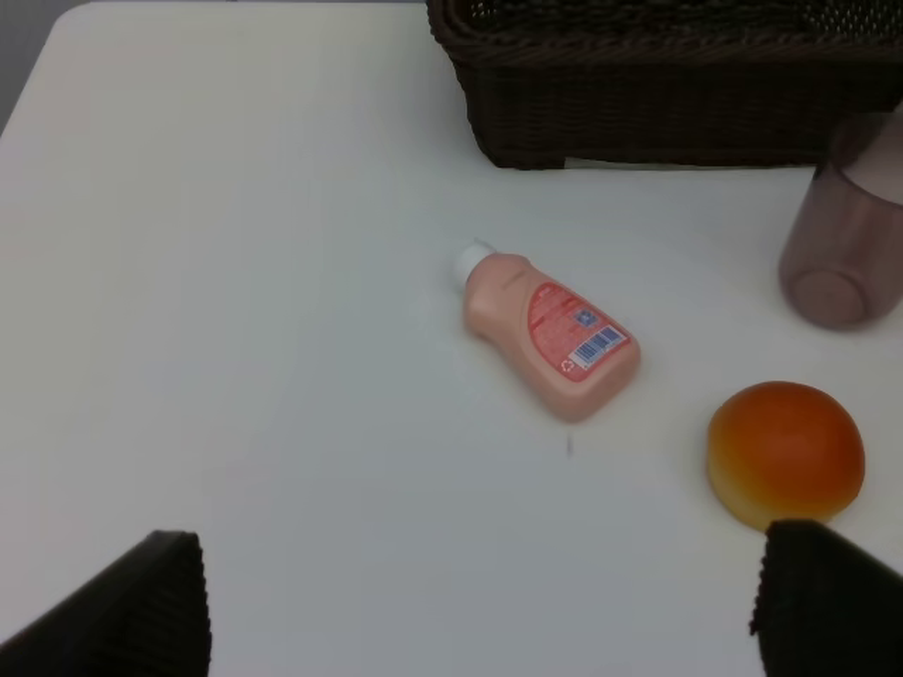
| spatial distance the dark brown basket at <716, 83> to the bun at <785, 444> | 8.2 inches |
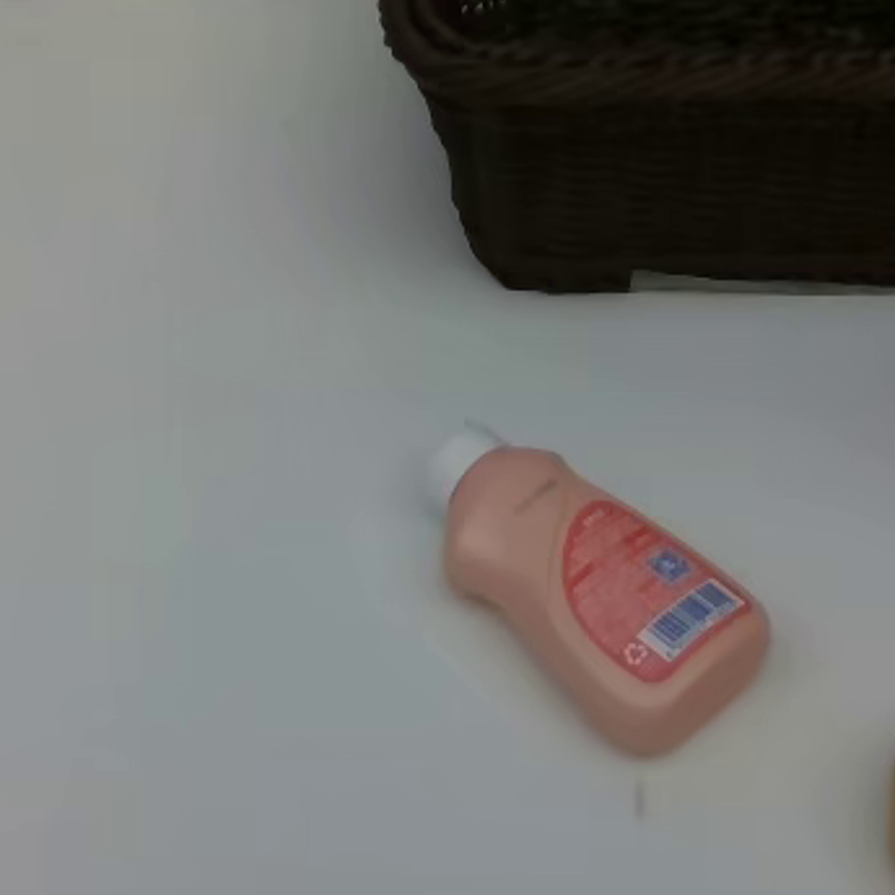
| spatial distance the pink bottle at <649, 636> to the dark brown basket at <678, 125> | 6.3 inches |
